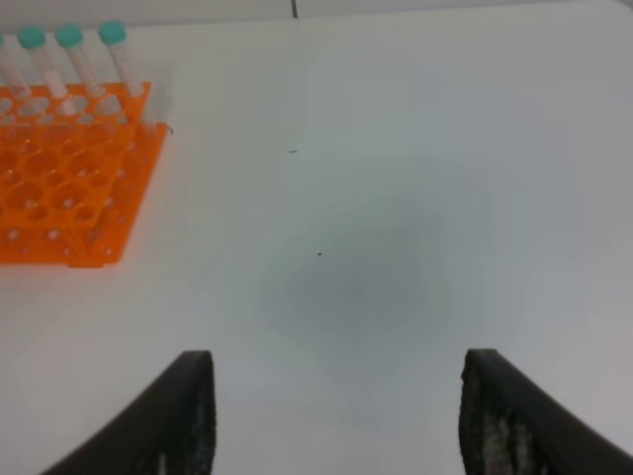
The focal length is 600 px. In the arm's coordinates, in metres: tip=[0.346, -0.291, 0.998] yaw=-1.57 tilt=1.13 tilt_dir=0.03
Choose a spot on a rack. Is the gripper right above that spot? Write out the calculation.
Rack: pixel (60, 198)
Spot straight below the gripper: below the image
Offset right in the image ~ -0.199 m
Offset up in the image ~ 0.276 m
Image right, in the arm's axes = (cos(yaw), sin(yaw)) = (cos(-1.57), sin(-1.57)) = (0.001, -1.000)
Image up, in the arm's axes = (-sin(yaw), cos(yaw)) = (1.000, 0.001)
Move = offset right * image right + offset up * image up = -0.199 * (0.001, -1.000) + 0.276 * (1.000, 0.001) = (0.276, 0.199) m
Target = tip + move = (0.346, -0.291) + (0.276, 0.199) = (0.622, -0.092) m
Length of the move = sqrt(0.276**2 + 0.199**2) = 0.340 m
Lined up (within 0.02 m)? 0.340 >= 0.02, so no
